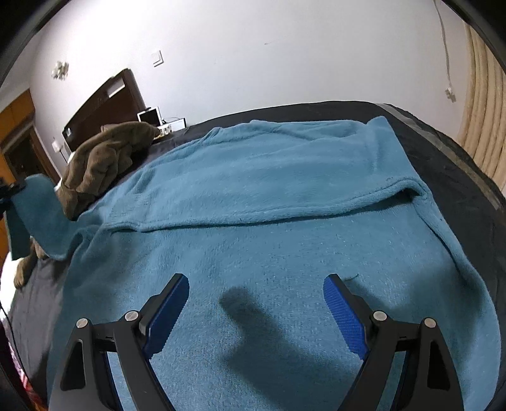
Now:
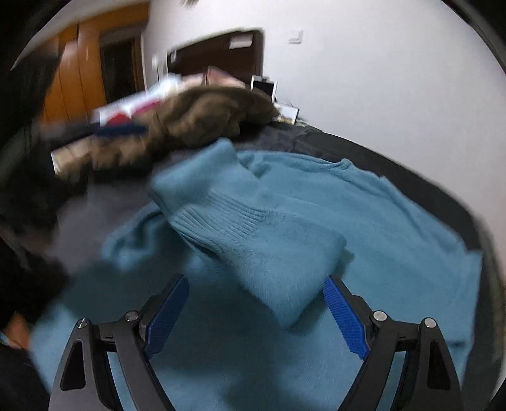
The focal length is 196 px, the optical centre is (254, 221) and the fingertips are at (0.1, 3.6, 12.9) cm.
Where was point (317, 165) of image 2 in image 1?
[191, 146]
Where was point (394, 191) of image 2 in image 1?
[267, 124]
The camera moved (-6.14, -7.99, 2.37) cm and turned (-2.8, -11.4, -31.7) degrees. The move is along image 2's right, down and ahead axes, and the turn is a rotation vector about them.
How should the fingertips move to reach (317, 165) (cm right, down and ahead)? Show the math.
Same point in image 1: (191, 146)
Lens distortion: too large to triangulate
Depth by eye: about 29.7 cm
Right of the camera: about 10.3 cm
Down from the camera: about -9.1 cm
From the fingertips = (right, down, depth) - fingertips = (10.3, -9.1, 29.7) - (0.1, 3.6, 12.9) = (10.2, -12.7, 16.8) cm
Would closing now pinch that exact spot? no
